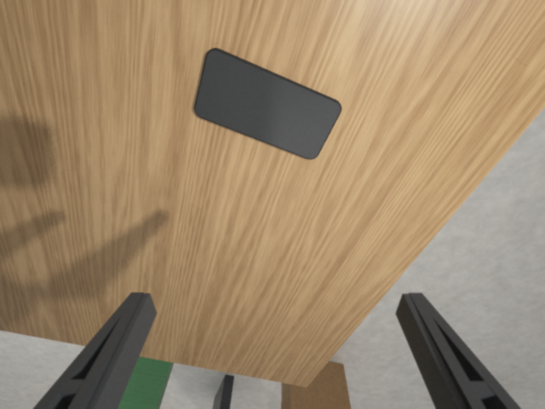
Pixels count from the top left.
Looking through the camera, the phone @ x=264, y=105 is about 31.2 cm away.
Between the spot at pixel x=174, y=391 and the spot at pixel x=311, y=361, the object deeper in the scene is the spot at pixel x=174, y=391.
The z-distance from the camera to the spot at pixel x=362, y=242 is 43.0 cm.
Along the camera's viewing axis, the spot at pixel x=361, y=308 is 52.1 cm out.
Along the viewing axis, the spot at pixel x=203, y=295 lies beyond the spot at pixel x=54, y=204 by 10.5 cm.
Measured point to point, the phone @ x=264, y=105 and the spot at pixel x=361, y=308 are 40.9 cm apart.
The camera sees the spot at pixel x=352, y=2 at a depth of 26.4 cm.
